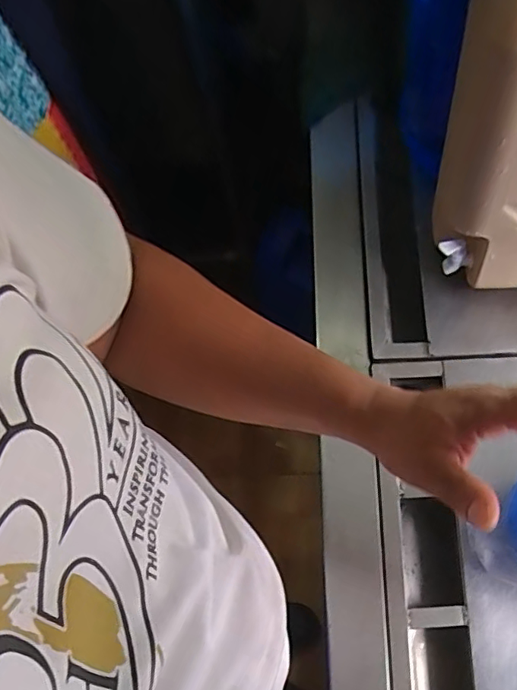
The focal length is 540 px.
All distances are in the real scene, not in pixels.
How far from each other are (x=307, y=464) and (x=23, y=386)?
4.228ft

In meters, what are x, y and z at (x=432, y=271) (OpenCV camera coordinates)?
(0.291, -0.104, 0.911)

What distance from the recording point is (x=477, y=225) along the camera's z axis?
75.6cm

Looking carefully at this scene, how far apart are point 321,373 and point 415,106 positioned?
2.558ft

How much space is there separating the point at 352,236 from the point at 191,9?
0.462m

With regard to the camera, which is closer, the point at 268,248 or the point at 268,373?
the point at 268,373

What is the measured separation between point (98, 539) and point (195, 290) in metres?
0.210

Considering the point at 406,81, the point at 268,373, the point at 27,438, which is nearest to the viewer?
the point at 27,438

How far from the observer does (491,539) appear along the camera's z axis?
584 mm

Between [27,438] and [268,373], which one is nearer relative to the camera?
[27,438]

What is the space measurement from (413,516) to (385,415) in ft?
1.482

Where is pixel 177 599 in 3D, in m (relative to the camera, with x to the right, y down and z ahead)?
(-0.044, 0.141, 0.282)

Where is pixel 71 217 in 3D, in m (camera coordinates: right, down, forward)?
(-0.099, -0.060, 0.371)

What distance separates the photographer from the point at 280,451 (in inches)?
59.24

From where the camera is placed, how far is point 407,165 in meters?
1.084

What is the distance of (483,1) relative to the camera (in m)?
0.668

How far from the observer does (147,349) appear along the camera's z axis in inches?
16.43

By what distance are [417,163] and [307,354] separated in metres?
0.754

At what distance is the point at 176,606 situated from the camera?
0.917ft

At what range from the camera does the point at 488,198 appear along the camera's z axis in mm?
712

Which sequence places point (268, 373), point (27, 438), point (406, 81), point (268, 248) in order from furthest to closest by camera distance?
point (268, 248)
point (406, 81)
point (268, 373)
point (27, 438)

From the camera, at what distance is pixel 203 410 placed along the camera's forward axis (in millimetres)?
432
